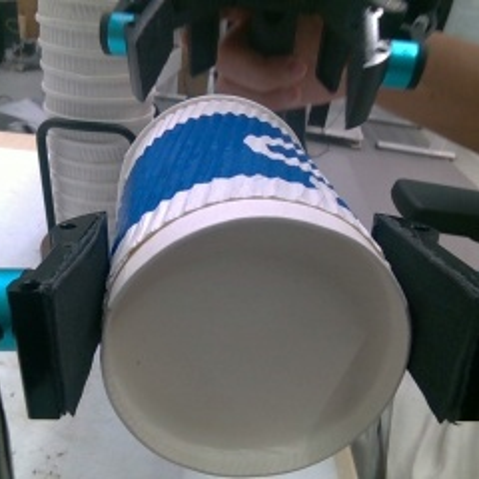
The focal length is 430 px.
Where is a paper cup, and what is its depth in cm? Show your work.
Pixel: (256, 334)
Endpoints: (111, 273), (405, 306)
Apparent size = √((405 − 111)² + (306 − 273)²) = 296 px
True size ≈ 4.9 cm
Depth = focal length × true size ÷ apparent size = 430 × 4.9 ÷ 296 = 7.1 cm
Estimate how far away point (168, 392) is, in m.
0.080
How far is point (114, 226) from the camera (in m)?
0.318
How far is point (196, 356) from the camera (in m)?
0.076
